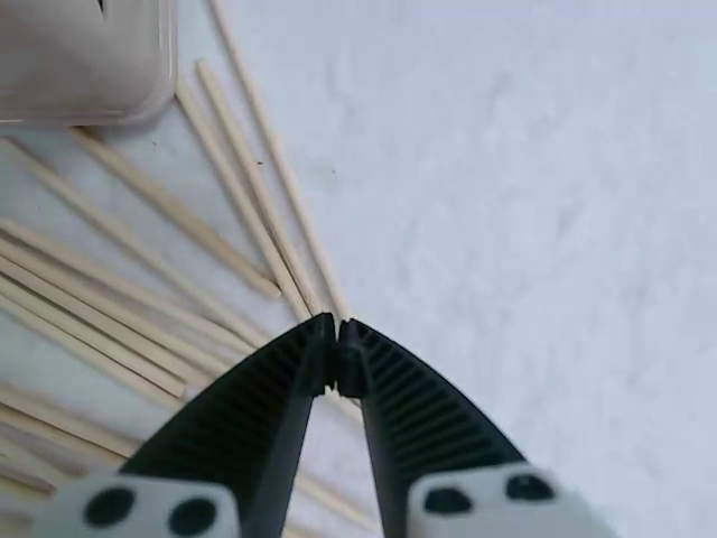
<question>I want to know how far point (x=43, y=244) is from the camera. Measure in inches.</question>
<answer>~7.6in</answer>
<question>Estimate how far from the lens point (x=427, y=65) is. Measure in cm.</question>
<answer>~19.3cm</answer>
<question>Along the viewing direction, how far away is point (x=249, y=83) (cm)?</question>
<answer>~19.0cm</answer>
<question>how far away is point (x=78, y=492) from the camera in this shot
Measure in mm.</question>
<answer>~74mm</answer>
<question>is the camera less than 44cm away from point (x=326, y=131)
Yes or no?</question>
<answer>yes</answer>
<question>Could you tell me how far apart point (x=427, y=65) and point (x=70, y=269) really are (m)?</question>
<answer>~0.157m</answer>
